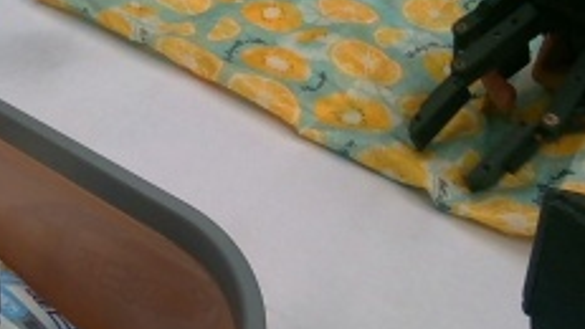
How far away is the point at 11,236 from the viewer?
0.179m

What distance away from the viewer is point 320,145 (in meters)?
0.310

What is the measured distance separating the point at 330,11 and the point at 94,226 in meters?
0.321

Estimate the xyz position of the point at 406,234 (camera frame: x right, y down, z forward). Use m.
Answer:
(0.053, 0.033, 0.273)

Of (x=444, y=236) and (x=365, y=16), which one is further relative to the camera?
(x=365, y=16)

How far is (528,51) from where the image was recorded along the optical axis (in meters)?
0.326

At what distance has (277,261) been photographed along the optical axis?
9.62 inches

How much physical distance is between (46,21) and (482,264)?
0.996 ft

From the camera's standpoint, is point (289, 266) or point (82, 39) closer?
point (289, 266)

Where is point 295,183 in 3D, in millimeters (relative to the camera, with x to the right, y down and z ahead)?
(0, 10, 284)

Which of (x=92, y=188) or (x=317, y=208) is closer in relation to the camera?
(x=92, y=188)

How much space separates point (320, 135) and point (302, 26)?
13.0 cm

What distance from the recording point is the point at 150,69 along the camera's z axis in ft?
1.099

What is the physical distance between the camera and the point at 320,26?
0.409 m

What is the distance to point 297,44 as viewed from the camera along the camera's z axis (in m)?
0.383

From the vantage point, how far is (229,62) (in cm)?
34.1

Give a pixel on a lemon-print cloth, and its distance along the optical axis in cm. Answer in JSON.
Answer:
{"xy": [269, 6], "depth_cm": 42.0}

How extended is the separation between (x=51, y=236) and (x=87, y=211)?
0.085ft
